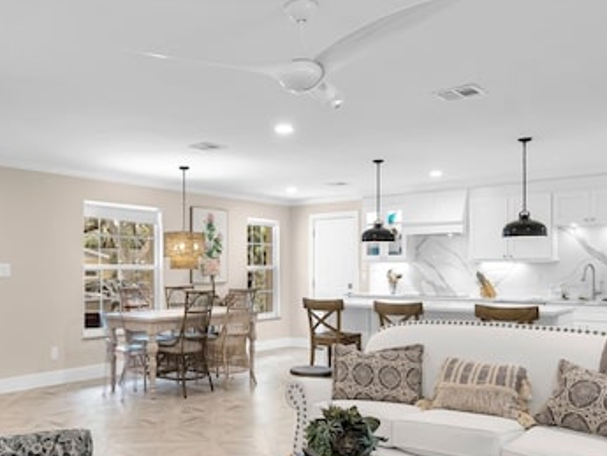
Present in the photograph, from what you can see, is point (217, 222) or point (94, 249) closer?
point (94, 249)

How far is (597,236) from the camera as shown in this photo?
7.47 meters

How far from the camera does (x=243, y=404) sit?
558cm

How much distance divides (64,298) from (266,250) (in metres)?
3.73

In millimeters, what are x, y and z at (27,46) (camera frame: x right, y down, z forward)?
(-1464, -951, 3182)

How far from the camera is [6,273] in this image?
5999 millimetres

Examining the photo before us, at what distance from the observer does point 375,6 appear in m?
2.84

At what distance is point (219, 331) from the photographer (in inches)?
260

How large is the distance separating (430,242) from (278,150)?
352cm

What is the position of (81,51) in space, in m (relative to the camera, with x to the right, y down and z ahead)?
(-1.20, -0.94, 3.27)

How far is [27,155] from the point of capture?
236 inches

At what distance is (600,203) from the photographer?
7223mm

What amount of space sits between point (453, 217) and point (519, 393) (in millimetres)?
5055

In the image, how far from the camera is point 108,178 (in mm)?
7098

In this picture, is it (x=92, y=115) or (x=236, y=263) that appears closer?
(x=92, y=115)

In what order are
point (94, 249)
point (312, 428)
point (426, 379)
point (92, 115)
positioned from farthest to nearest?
point (94, 249), point (92, 115), point (426, 379), point (312, 428)

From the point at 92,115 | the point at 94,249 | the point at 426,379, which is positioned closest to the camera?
the point at 426,379

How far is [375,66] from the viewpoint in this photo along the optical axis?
12.1 feet

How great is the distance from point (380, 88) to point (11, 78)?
2.33m

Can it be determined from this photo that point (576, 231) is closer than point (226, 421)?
No

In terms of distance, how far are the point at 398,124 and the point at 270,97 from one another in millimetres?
1338

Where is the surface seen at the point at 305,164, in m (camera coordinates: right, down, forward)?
(0.00, -0.68, 6.75)

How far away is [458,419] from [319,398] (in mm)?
808
